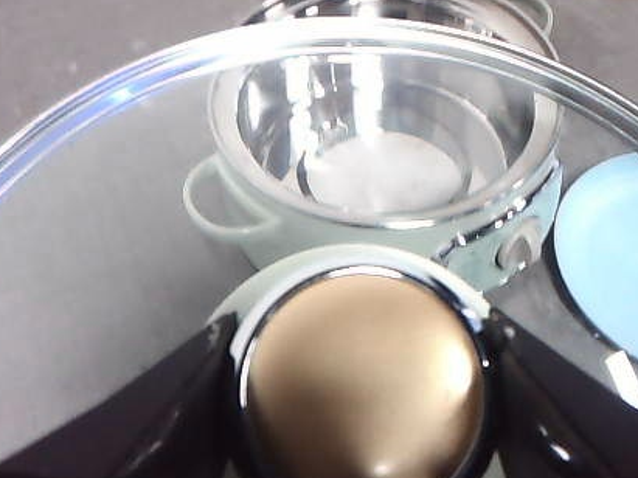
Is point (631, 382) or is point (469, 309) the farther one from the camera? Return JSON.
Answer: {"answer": "point (631, 382)"}
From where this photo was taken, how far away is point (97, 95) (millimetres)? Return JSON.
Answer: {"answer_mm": 172}
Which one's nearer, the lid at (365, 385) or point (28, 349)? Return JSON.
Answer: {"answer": "lid at (365, 385)"}
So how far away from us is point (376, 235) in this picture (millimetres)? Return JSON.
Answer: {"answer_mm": 405}
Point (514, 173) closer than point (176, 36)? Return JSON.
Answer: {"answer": true}
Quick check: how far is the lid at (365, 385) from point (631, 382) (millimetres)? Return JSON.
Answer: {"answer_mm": 433}
